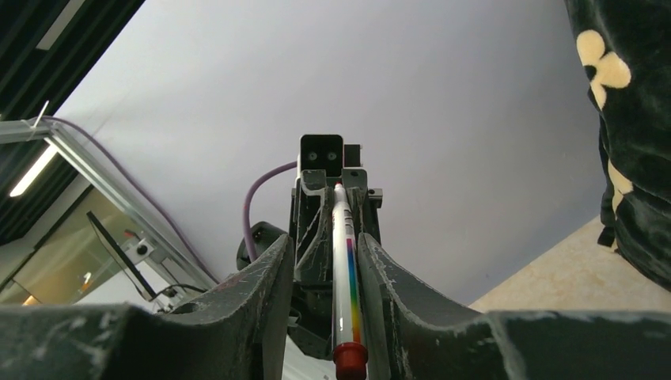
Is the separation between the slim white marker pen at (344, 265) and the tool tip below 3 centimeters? yes
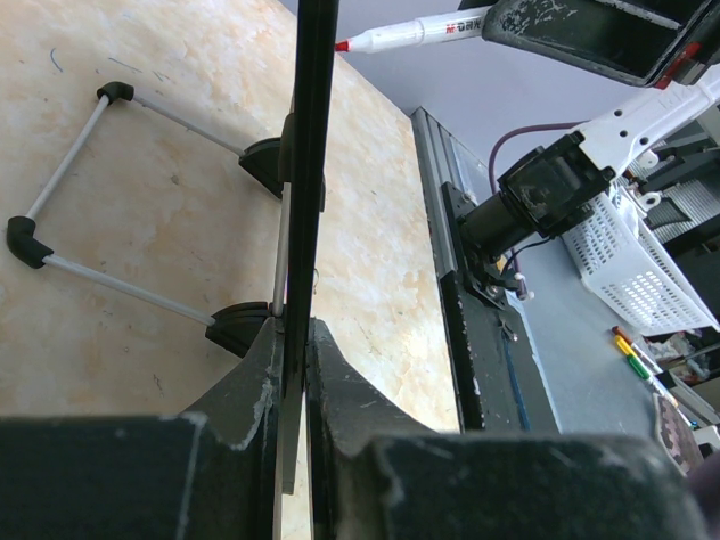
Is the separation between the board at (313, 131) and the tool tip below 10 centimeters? yes
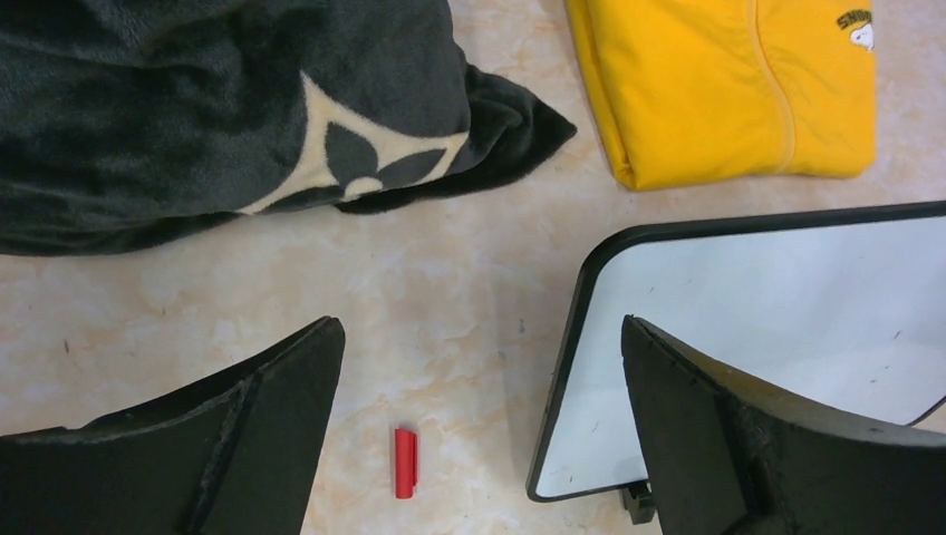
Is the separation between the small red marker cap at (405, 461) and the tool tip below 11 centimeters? no
